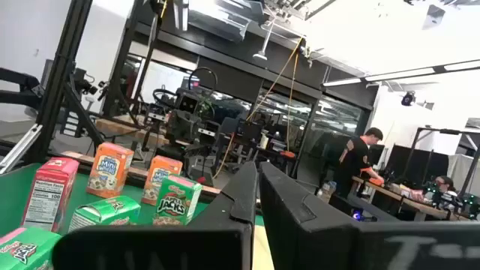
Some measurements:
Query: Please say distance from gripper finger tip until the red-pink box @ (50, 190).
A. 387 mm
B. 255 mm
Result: A
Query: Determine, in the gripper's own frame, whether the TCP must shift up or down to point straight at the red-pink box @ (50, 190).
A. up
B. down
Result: B
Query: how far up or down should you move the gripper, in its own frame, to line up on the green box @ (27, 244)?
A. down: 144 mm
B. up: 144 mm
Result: A
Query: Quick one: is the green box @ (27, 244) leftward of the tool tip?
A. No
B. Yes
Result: B
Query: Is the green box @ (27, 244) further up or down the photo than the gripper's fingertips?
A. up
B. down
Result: B
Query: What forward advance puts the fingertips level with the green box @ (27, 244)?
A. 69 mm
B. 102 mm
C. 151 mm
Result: B
